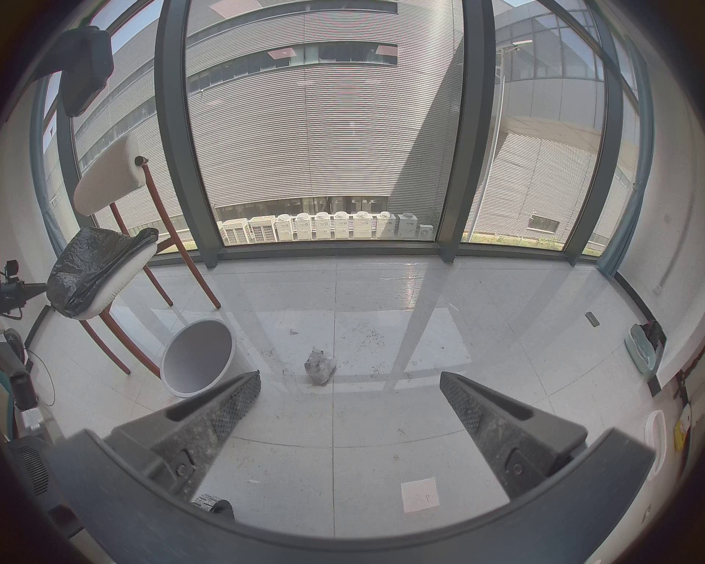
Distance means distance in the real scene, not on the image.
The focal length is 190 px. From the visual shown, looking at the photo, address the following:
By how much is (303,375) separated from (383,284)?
49.9cm

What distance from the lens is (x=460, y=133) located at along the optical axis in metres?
0.624

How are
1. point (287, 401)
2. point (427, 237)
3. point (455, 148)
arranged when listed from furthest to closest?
point (427, 237) → point (455, 148) → point (287, 401)

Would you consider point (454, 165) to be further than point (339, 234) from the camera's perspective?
No

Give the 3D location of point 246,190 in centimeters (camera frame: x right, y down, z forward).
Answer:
(-52.5, -46.9, 83.6)

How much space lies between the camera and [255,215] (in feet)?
3.046

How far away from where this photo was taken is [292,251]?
3.305 ft

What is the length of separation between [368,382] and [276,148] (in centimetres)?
99.6

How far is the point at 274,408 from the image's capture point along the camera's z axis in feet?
1.513

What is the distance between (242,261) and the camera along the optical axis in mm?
1008

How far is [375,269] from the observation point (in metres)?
0.918

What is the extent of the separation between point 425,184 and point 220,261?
1220mm

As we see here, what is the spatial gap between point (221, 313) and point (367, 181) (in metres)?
0.884

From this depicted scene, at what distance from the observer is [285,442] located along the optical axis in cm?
39.1

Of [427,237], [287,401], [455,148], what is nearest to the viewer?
[287,401]

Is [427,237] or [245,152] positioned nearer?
[245,152]

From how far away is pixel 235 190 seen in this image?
829mm

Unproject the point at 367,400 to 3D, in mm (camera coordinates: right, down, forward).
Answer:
(47, 328, 482)

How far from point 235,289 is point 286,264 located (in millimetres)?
287

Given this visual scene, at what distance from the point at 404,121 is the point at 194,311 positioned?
4.133 feet

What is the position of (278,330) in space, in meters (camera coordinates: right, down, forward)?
(-0.265, 0.175, 0.665)

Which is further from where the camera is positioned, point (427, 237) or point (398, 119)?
point (427, 237)

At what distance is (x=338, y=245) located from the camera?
1.004 meters
